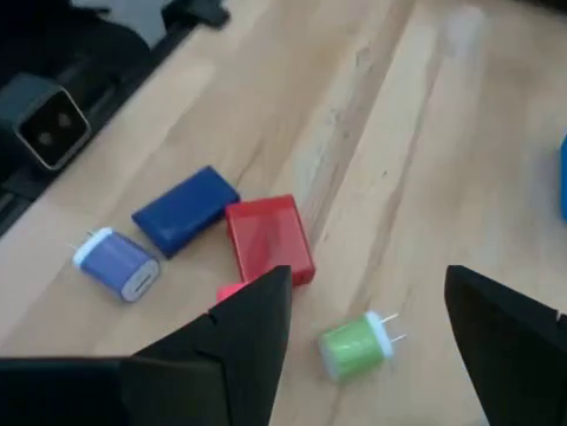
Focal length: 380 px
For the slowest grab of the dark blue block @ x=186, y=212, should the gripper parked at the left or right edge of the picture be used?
right

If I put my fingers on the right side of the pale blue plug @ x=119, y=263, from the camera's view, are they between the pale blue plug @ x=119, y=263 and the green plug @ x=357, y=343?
yes

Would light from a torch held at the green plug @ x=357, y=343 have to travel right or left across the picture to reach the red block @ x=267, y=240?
left

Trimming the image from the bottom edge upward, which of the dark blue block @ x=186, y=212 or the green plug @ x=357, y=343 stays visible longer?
the dark blue block

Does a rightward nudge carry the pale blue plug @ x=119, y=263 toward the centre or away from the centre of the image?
toward the centre

